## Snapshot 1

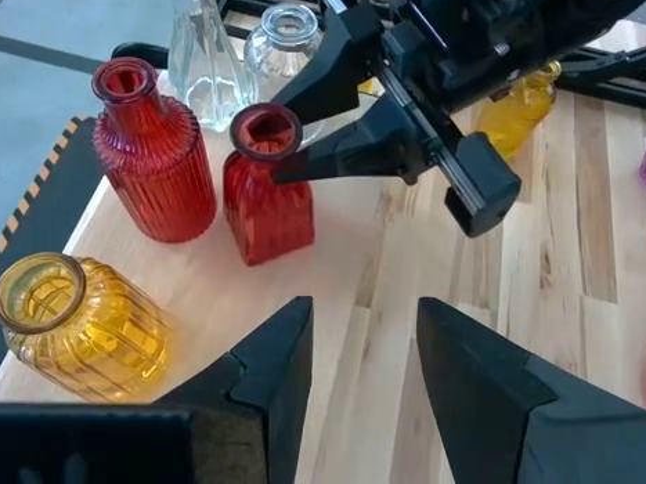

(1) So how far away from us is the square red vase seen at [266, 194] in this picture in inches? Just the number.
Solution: 9.9
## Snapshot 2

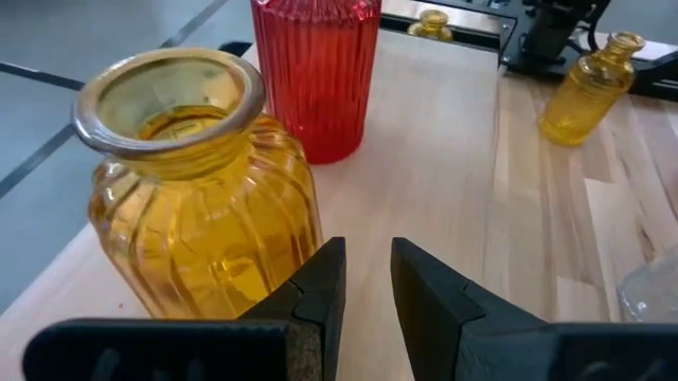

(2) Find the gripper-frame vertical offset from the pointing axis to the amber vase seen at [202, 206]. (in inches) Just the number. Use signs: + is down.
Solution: -1.1
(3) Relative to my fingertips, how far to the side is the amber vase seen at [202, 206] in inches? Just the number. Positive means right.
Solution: -1.5
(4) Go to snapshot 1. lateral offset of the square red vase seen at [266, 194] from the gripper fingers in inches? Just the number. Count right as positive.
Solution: -1.8
